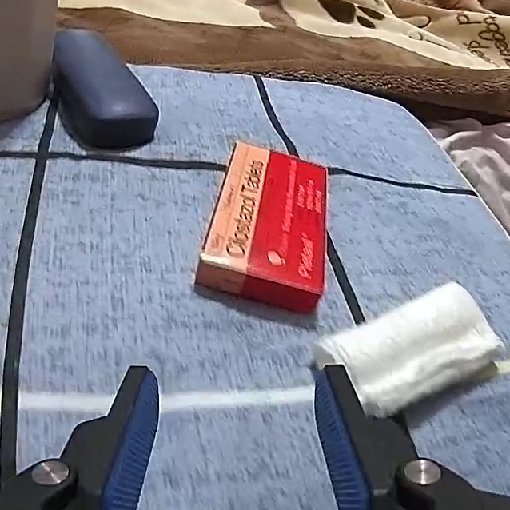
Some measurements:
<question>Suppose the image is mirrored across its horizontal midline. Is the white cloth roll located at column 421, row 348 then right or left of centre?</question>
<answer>Right</answer>
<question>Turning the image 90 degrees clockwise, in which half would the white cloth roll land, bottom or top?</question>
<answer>Bottom</answer>
